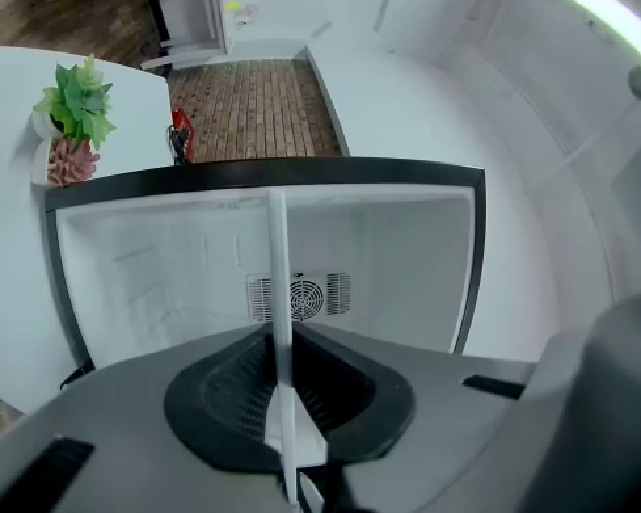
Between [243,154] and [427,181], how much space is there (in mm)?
1069

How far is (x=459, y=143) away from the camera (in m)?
1.167

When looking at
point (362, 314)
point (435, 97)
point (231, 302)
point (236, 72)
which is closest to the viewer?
point (231, 302)

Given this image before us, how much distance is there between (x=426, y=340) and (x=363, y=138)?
105.0 cm

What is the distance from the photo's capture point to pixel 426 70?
4.903ft

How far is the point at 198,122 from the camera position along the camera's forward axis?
3.056ft

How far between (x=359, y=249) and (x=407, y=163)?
9.56 inches

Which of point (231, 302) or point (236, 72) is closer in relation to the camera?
point (231, 302)

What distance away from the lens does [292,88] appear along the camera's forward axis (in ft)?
3.888

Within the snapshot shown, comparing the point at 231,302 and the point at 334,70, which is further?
the point at 334,70

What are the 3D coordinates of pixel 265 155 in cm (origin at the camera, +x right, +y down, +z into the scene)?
(-29.3, -56.0, 97.3)

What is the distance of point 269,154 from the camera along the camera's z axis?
38.64 inches

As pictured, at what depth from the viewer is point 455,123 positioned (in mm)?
1241

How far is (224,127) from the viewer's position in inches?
37.93

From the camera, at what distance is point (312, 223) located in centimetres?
34.8

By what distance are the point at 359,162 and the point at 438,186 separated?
79mm

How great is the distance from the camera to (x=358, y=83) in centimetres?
113.7

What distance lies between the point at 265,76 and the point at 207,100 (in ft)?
1.783

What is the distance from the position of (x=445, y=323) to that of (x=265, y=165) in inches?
9.93

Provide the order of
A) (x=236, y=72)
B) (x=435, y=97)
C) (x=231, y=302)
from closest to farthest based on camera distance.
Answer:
1. (x=231, y=302)
2. (x=236, y=72)
3. (x=435, y=97)

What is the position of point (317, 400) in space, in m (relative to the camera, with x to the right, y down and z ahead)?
(0.001, 0.071, 0.089)

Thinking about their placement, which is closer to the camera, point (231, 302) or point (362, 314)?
point (231, 302)

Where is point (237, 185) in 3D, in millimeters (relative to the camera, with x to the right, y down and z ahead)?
(-55, -47, 119)
